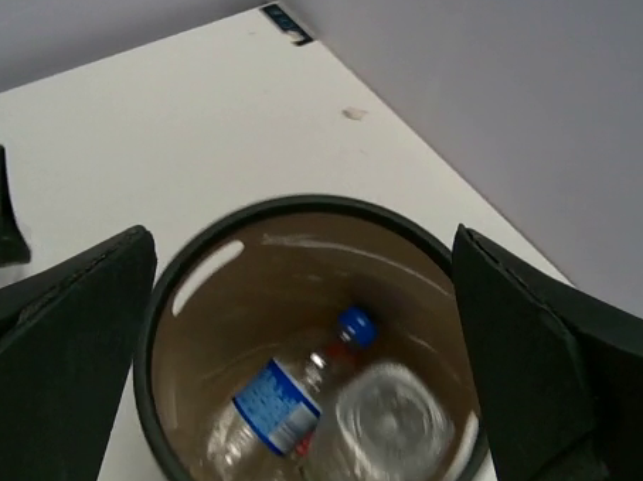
How far are the pincers' tips from the blue-labelled bottle at (283, 405) in centimeters?
=> 26.8
remaining gripper advance to the bin at (298, 208) in centimeters?
=> 12.6
left/right distance from the fingertips to the bin at (298, 208)
Give it in centimeters. Positive means right.
=> -1.2
